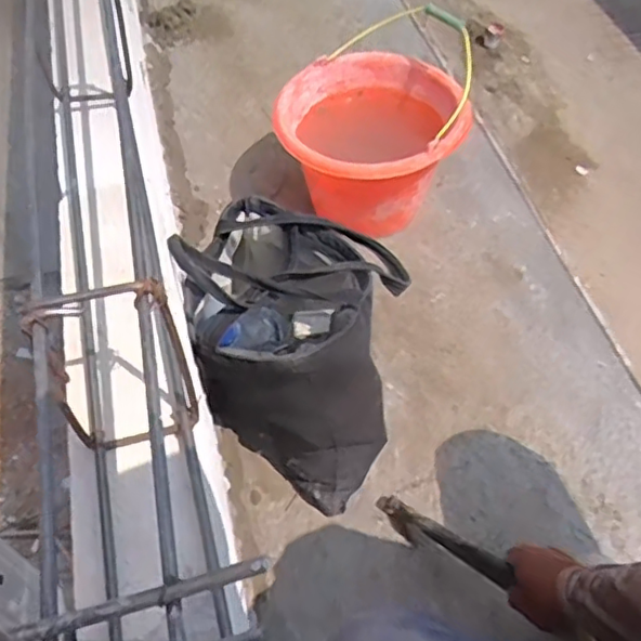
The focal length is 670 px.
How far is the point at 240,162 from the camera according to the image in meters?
1.153

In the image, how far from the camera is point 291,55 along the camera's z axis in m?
1.365

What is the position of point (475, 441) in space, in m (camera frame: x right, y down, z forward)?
(0.206, 0.160, 0.884)

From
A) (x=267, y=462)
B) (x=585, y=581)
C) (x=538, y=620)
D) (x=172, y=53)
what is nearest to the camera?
(x=585, y=581)

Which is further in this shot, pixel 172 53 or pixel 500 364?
pixel 172 53

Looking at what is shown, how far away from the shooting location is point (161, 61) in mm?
1303

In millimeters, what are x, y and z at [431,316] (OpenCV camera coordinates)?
(165, -6, 993)

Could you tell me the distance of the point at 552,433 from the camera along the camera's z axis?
0.894 metres

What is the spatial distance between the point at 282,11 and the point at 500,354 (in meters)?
0.933

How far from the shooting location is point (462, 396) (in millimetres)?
924

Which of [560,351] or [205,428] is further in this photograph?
[560,351]

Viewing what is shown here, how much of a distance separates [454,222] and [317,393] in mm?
526

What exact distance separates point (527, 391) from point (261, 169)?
1.914 feet

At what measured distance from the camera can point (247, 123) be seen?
123.1cm

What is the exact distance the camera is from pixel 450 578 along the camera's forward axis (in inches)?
29.82

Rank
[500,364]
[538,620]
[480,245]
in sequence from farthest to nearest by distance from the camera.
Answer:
[480,245], [500,364], [538,620]

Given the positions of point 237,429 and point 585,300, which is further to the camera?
point 585,300

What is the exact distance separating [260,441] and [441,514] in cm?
25.0

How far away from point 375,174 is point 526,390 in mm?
368

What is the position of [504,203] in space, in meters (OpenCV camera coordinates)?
(0.312, -0.200, 1.134)

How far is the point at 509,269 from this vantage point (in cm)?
105.1

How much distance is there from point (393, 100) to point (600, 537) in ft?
2.353

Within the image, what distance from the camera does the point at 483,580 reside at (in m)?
0.749
